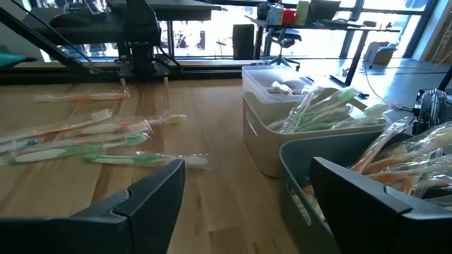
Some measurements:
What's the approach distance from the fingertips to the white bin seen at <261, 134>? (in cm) around 18.4cm
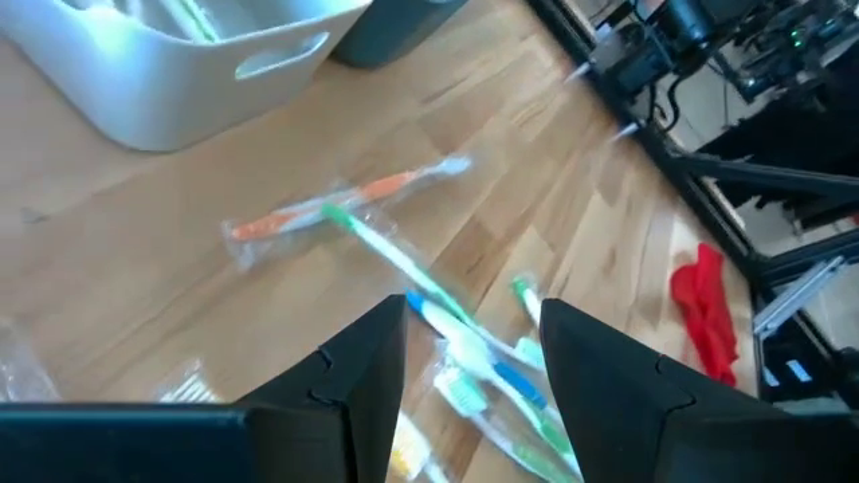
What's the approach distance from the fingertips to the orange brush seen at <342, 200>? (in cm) around 15.3cm
